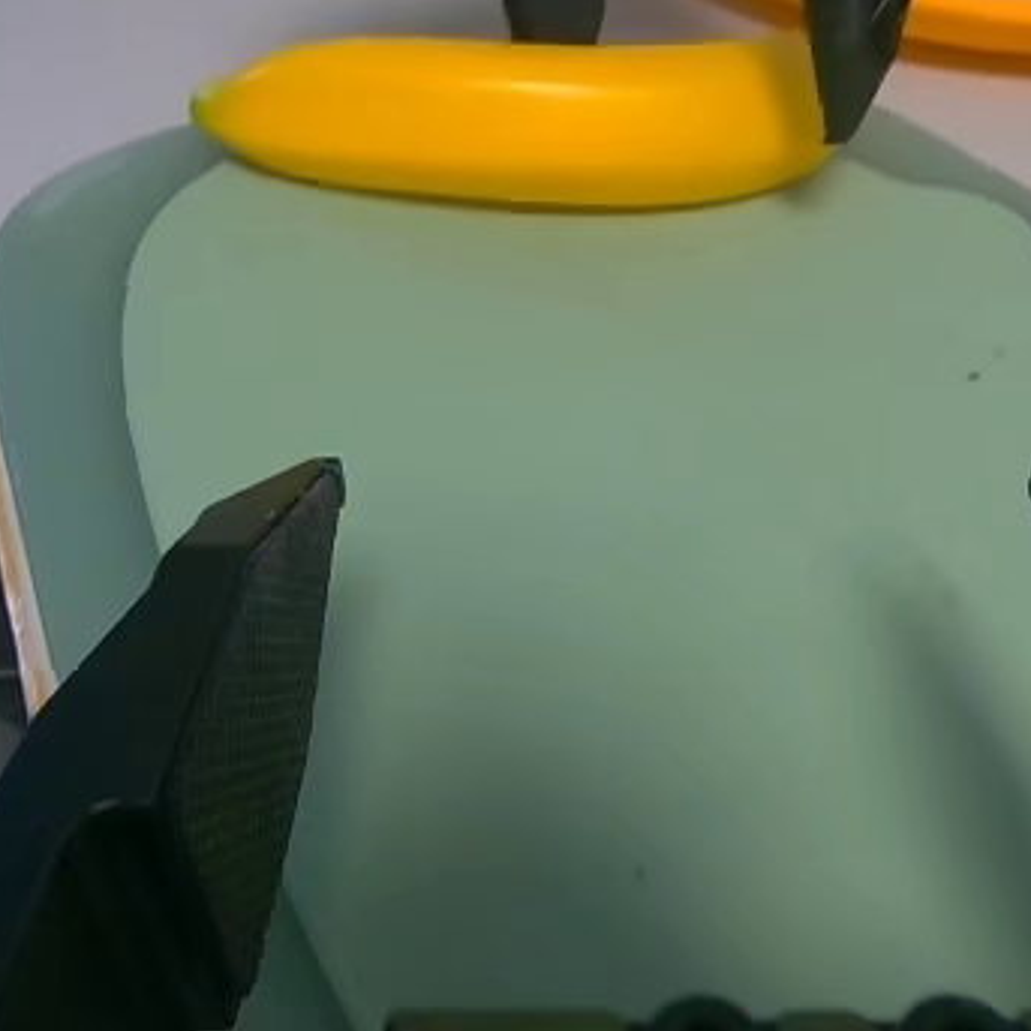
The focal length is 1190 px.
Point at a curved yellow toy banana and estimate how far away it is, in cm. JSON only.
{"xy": [551, 127], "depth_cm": 25.1}
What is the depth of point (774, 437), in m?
0.21
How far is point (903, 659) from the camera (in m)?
0.17
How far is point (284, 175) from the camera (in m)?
0.27
